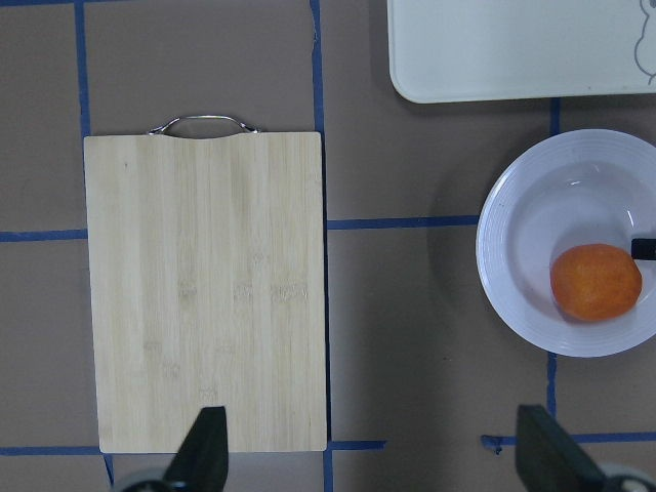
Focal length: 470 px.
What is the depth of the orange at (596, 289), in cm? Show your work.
True span ≈ 7.2 cm
Endpoints: (596, 244), (596, 320)
Apparent span = 320 - 244 = 76 px
Depth = focal length · true span / apparent span = 470 · 7.2 / 76 = 44.5 cm
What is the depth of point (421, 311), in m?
0.50
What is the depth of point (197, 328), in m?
0.50
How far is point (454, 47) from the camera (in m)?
0.48
